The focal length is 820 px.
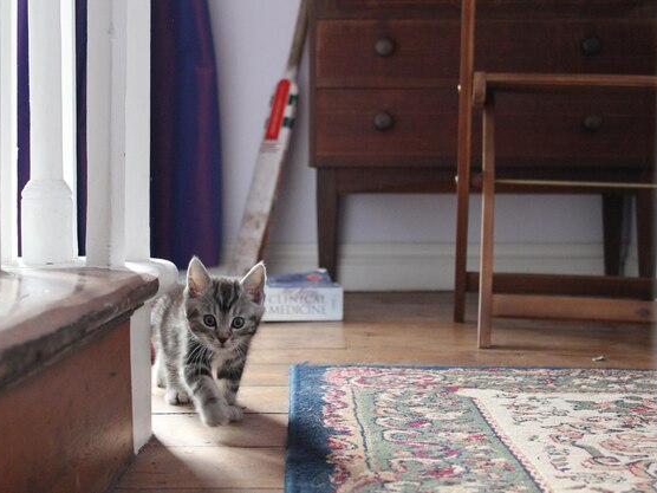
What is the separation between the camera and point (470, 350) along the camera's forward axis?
1817 mm

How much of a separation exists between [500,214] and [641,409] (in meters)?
1.75

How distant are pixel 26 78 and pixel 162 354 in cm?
104

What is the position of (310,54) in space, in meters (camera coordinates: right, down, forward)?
(-0.06, -0.58, 2.48)

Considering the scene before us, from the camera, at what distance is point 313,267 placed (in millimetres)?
2929

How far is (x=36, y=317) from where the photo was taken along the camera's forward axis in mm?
657

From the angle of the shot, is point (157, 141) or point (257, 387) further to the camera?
point (157, 141)

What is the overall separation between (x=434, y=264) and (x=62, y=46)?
192cm

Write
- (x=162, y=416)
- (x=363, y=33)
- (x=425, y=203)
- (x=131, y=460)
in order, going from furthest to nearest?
(x=425, y=203) > (x=363, y=33) > (x=162, y=416) > (x=131, y=460)

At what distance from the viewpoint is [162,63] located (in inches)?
103

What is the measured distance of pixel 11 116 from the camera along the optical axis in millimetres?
1112

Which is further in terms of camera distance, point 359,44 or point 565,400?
point 359,44

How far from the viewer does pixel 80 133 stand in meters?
2.32

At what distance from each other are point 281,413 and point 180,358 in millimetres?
193

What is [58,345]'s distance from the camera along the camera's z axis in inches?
26.9

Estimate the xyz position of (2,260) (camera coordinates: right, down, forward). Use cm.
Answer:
(-43, 2, 108)

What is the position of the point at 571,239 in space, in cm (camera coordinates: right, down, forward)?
(88, -3, 298)

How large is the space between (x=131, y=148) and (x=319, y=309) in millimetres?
1125

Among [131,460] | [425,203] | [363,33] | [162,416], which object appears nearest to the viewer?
[131,460]

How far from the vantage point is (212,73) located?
272 centimetres

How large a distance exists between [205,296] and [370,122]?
1.24 metres

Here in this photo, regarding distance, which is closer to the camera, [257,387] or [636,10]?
[257,387]

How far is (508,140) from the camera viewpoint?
248 centimetres
